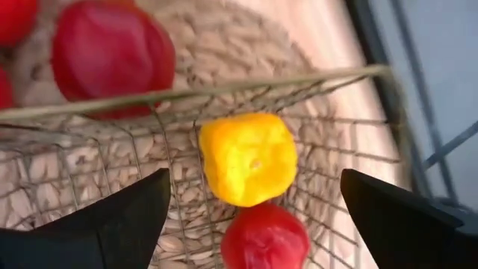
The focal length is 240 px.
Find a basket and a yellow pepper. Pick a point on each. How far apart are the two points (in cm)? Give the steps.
Basket: pixel (52, 135), depth ≈ 20.6 cm
Yellow pepper: pixel (246, 140), depth ≈ 17.5 cm
Gap in the image plane ≈ 16.5 cm
Depth gap = 20.6 − 17.5 = 3.1 cm
Distance = √(gap in the image plane² + depth gap²) = √(16.5² + 3.1²) = 16.8 cm
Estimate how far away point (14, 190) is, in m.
0.203
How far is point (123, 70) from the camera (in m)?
0.147
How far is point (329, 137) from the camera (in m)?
0.286
